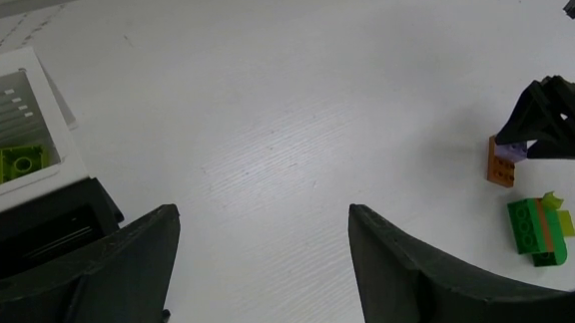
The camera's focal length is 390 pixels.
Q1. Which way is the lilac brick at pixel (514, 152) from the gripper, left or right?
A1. Right, that's it.

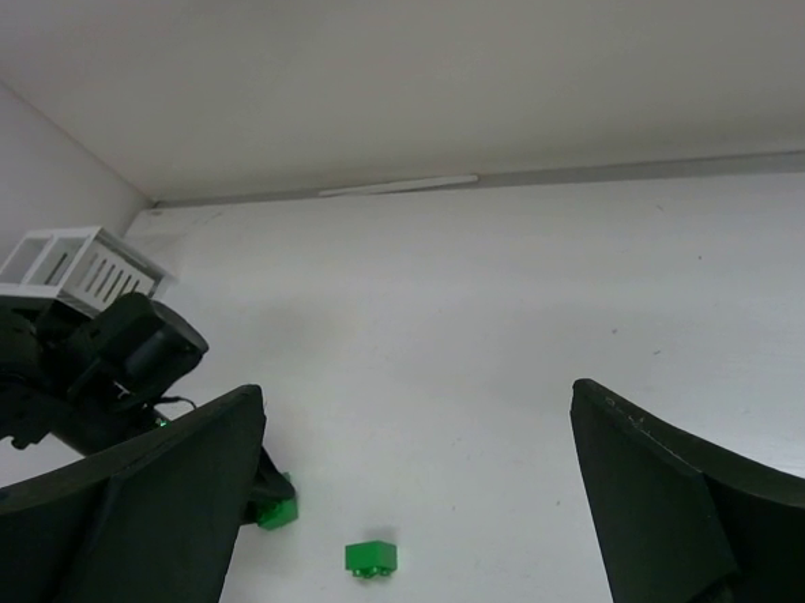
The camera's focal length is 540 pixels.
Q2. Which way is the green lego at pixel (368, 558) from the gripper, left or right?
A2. Left, that's it.

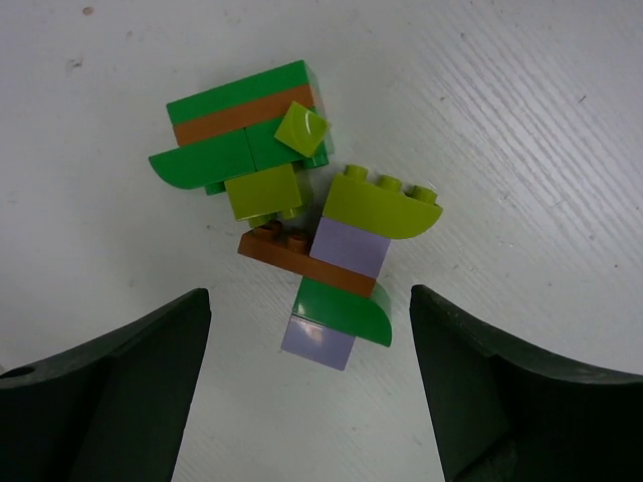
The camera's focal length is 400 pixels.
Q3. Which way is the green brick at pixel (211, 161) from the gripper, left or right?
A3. Left, that's it.

